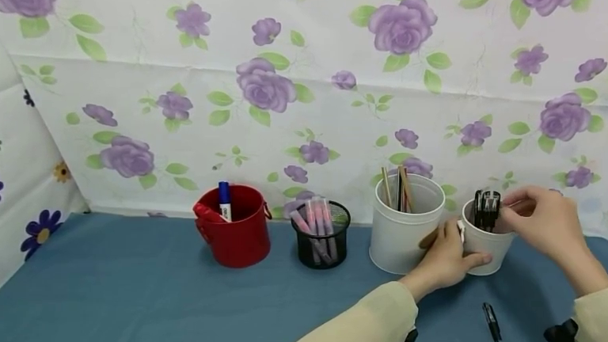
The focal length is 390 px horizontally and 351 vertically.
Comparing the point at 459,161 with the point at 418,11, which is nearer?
the point at 418,11

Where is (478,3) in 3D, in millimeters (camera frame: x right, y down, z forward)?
(223, -240, 488)

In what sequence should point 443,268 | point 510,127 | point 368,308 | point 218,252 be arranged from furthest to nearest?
point 218,252
point 510,127
point 443,268
point 368,308

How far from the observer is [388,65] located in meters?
0.554

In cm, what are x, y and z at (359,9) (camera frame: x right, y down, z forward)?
(7.4, -22.9, 51.9)

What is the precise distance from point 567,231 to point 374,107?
33.0 centimetres

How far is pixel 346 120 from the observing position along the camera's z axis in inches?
24.05

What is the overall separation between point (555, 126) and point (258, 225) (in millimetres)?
497

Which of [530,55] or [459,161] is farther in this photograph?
[459,161]

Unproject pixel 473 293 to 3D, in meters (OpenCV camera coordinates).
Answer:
(0.265, 0.216, 0.563)

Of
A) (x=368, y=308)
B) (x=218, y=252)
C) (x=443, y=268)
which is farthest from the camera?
(x=218, y=252)

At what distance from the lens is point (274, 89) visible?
0.598 meters

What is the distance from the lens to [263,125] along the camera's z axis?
24.87 inches

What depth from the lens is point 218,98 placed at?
61.5cm

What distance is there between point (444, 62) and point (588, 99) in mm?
234

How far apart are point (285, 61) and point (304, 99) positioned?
0.062m

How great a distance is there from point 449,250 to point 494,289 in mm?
134

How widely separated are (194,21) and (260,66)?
0.095 meters

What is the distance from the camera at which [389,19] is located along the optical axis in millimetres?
521

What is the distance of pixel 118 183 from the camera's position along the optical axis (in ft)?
2.363

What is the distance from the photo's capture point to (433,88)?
21.94 inches

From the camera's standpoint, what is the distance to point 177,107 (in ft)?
2.053

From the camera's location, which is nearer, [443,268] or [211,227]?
[443,268]
